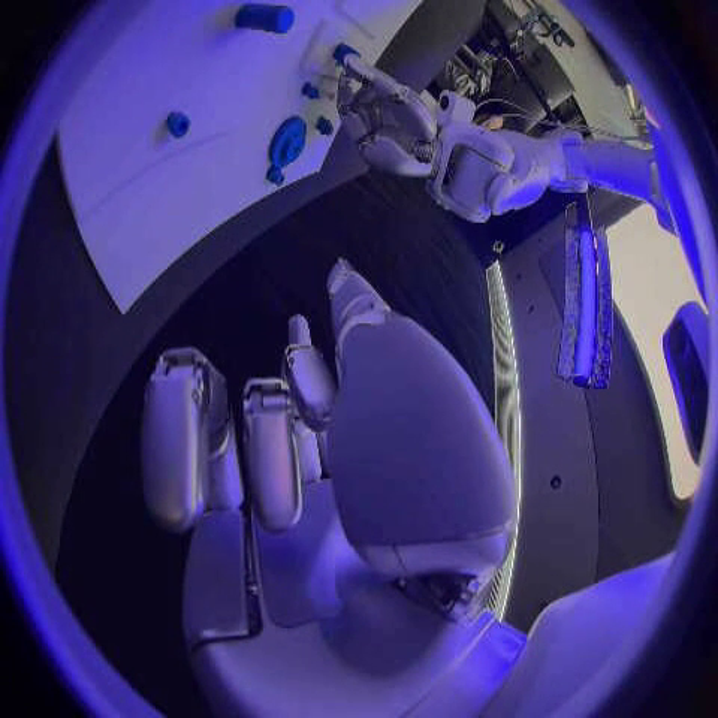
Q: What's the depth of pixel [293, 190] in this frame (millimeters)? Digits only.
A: 333
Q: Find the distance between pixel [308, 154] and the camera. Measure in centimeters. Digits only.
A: 27.0
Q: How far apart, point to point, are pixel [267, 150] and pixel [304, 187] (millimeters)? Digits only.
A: 196
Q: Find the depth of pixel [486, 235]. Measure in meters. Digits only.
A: 2.250
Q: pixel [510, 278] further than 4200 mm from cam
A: nope
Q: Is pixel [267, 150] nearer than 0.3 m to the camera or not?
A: yep
